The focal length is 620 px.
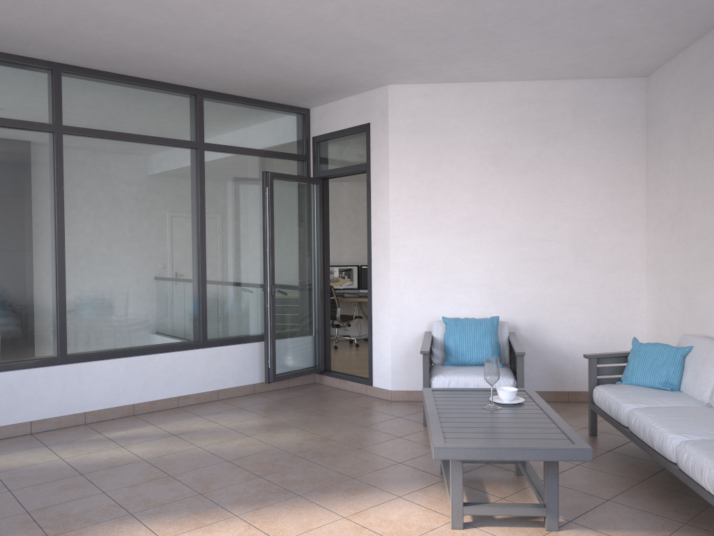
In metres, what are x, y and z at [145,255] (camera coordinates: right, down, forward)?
(-1.85, -0.11, 5.41)

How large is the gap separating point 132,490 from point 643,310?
14.5ft

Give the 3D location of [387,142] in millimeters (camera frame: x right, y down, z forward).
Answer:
(278, -1148, 5671)

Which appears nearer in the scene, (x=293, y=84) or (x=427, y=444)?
(x=427, y=444)

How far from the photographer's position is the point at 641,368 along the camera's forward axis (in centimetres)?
431

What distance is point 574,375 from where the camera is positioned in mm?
5586

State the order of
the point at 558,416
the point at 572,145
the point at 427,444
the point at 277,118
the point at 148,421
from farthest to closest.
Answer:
the point at 277,118, the point at 572,145, the point at 148,421, the point at 427,444, the point at 558,416

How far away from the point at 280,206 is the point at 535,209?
2.40 meters

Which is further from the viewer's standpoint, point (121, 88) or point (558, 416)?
point (121, 88)

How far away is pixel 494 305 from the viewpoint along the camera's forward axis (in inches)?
221

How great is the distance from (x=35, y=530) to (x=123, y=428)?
184 cm

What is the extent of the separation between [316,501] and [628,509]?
1.65 meters

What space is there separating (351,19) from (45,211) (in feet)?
9.23

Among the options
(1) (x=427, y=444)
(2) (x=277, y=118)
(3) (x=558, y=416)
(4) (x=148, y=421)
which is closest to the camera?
(3) (x=558, y=416)

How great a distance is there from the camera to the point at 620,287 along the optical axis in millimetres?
5543

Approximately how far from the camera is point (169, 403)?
5.49m

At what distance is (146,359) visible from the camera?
5359 mm

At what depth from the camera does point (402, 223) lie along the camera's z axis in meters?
5.67

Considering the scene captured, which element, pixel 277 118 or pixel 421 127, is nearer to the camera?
pixel 421 127

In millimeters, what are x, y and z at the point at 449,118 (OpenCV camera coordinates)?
(839, -1352, 5615)

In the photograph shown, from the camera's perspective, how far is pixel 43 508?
11.0 ft

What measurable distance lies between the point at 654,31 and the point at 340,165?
9.83ft

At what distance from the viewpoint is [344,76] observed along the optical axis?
5.36 m
